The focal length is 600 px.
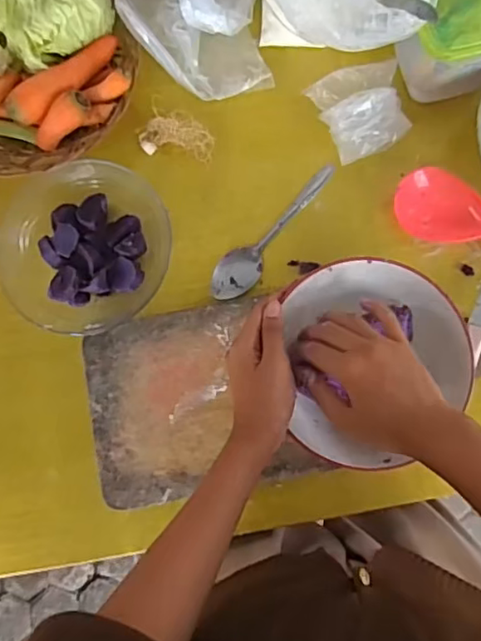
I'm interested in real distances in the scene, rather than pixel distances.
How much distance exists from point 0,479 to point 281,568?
0.28 metres

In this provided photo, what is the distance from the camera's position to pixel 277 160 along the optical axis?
0.59 metres

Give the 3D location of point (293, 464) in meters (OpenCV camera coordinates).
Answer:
(0.048, 0.129, 0.548)

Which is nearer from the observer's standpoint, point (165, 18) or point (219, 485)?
point (219, 485)

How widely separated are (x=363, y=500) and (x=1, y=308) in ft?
1.28

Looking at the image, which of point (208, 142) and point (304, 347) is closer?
point (304, 347)

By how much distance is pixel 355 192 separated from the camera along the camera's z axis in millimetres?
583

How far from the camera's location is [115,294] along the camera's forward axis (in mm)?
577

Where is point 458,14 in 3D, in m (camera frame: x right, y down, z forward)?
(0.184, -0.258, 0.483)

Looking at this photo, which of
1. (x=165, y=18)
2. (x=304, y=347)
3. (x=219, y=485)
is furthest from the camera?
(x=165, y=18)

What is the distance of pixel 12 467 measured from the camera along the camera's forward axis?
586 millimetres

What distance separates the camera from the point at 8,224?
56.2 cm

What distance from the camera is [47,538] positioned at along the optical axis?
0.58 metres

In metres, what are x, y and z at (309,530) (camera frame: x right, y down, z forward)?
(0.071, 0.212, 0.622)

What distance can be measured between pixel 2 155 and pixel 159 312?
216 mm

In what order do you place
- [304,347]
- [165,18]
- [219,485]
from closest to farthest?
1. [219,485]
2. [304,347]
3. [165,18]

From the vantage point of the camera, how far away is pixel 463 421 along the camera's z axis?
0.42 m

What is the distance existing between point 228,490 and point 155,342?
180 mm

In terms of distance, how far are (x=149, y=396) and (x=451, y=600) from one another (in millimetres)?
300

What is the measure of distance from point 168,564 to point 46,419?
23.5 cm

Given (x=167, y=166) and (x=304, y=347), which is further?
(x=167, y=166)

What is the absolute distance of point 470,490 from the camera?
0.41m

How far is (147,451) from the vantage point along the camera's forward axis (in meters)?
0.56
